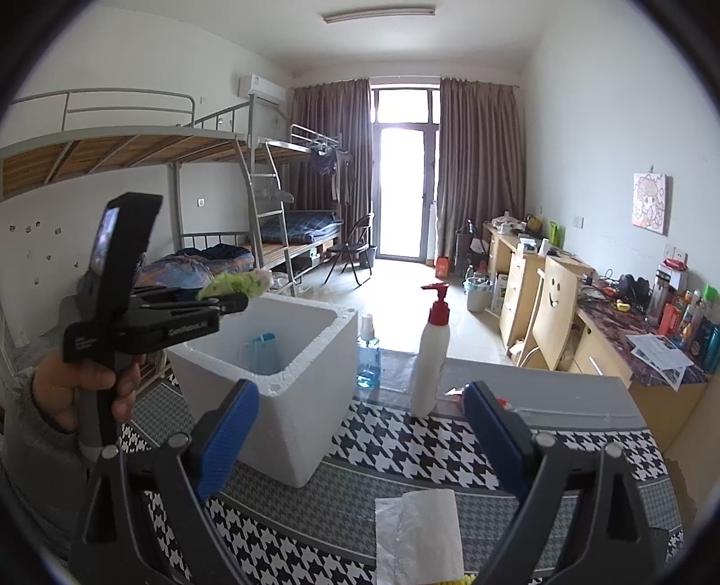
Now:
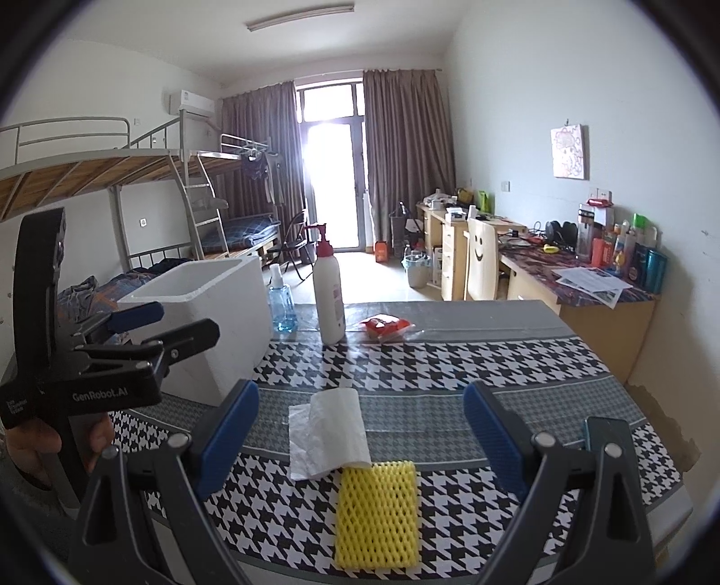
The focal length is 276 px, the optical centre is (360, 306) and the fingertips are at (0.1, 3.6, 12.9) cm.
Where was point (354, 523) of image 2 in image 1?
out of view
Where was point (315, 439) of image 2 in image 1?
[407, 548]
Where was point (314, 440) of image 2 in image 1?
[406, 549]
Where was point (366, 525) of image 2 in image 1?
out of view
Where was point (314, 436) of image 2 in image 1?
[407, 544]
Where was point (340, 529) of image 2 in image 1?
out of view
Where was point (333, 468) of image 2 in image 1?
[427, 582]
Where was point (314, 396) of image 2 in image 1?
[408, 495]
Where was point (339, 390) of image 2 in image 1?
[437, 492]
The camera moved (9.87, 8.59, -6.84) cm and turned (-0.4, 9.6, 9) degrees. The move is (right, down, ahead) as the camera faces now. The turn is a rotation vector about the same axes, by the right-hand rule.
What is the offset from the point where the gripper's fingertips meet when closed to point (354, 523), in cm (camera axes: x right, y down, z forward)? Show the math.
Match in image 1: out of view, so can't triangulate
Estimated depth ≈ 17.9 cm
Right of the camera ≈ -0.5 cm
Down from the camera ≈ 18.2 cm
From the fingertips = (right, down, depth) - fingertips = (-0.5, 18.2, 17.9) - (0.1, 3.6, 12.9) = (-0.6, 14.6, 5.0) cm
Between the fingers? no
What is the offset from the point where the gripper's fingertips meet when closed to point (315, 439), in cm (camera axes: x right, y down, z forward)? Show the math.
Match in image 1: (407, 548)
Lens distortion: too large to triangulate
Estimated depth ≈ 26.6 cm
Right of the camera ≈ -4.8 cm
Down from the camera ≈ 14.1 cm
From the fingertips = (right, down, depth) - fingertips = (-4.8, 14.1, 26.6) - (0.1, 3.6, 12.9) = (-4.9, 10.5, 13.7) cm
Between the fingers? no
